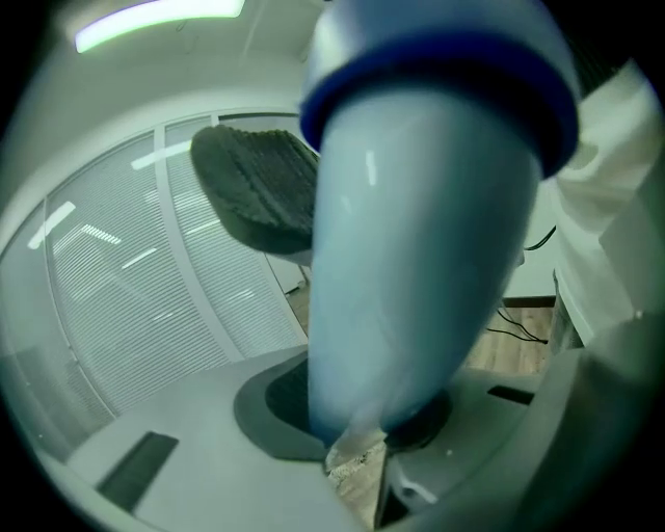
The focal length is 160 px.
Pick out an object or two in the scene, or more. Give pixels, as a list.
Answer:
- pale blue shaft [416, 230]

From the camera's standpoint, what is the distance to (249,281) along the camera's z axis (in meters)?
1.030

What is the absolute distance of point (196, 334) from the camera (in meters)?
0.792

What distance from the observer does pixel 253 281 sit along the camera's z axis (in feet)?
3.415

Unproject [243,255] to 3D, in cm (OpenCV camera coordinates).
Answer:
(-65.1, -7.9, 101.7)

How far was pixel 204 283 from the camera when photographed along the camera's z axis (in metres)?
0.855

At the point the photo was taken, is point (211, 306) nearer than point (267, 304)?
Yes

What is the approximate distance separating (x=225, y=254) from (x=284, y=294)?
512mm

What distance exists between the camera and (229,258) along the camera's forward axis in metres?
0.960

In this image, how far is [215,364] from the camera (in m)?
0.824

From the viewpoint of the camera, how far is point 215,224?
91.4 cm

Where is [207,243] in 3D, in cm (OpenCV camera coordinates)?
(-86.5, -15.2, 88.1)

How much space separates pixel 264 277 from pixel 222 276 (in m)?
0.290

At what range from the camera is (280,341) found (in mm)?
1106

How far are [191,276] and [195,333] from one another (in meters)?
0.374

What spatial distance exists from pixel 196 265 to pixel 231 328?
1.592ft
